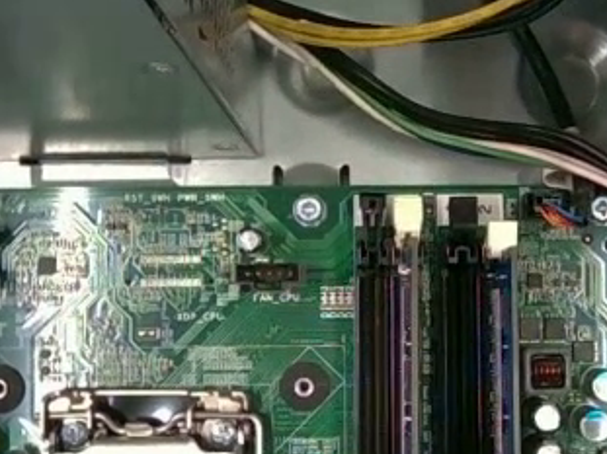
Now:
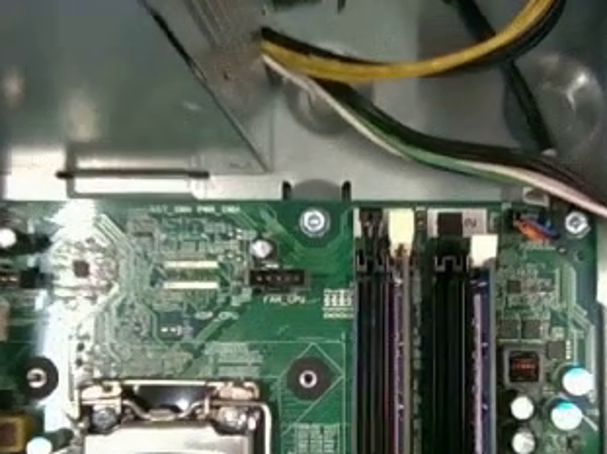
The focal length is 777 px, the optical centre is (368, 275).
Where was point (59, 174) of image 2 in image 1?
[23, 160]
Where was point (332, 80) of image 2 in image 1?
[327, 47]
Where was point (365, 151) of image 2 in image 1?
[366, 131]
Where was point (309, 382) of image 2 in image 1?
[305, 391]
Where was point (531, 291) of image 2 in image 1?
[554, 285]
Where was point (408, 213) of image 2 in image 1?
[415, 199]
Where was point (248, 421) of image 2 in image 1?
[237, 436]
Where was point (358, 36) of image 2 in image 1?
[356, 3]
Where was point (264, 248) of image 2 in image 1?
[252, 240]
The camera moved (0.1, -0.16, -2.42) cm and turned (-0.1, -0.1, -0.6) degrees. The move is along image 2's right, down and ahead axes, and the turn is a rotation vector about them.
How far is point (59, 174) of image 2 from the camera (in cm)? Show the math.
Same point in image 1: (23, 160)
Lens distortion: small
Corrected for the turn = (23, 160) rotated by (0.1, 0.1, 0.6) degrees = (26, 155)
Disparity in x = 26 - 59 = -33 px
Pixels from centre = 26 - 368 = -342 px
Depth = (focal length · move right - pixels from centre · move ahead) / disparity = (777 · 0.1 - (-342) · (-2.42)) / (-33) = (77.7 - 827.64) / (-33) = -749.94 / (-33) = 22.7 cm
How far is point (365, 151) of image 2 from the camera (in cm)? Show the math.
Same point in image 1: (366, 131)
Lens distortion: small
Corrected for the turn = (366, 131) rotated by (0.1, 0.1, 0.6) degrees = (369, 130)
Disparity in y = 130 - 151 = -21 px
Pixels from centre = 130 - 275 = -145 px
Depth = (focal length · move down - pixels from centre · move ahead) / disparity = (777 · (-0.16) - (-145) · (-2.42)) / (-21) = (-124.32 - 350.9) / (-21) = -475.22 / (-21) = 22.6 cm
